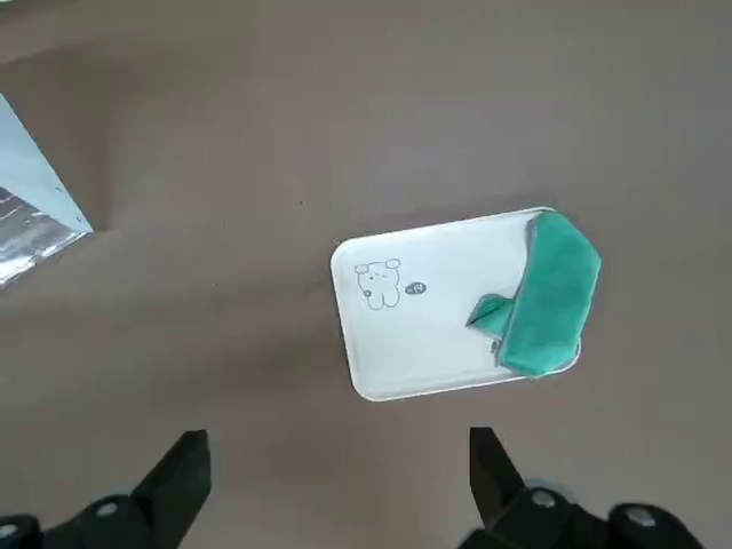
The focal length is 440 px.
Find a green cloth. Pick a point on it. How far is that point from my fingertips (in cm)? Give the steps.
Where the fingertips would meet: at (343, 431), depth ≈ 15.6 cm
Green cloth: at (538, 325), depth ≈ 56.2 cm
Ahead = object depth − fingertip depth = 56.2 − 15.6 = 40.6 cm
Right of the fingertips ≈ 22.6 cm
Down from the fingertips ≈ 0.8 cm
Straight-line distance = √(ahead² + right² + down²) = √(40.6² + 22.6² + 0.8²) = 46.5 cm
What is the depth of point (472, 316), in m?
0.589
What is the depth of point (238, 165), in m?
0.568
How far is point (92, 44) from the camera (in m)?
0.551
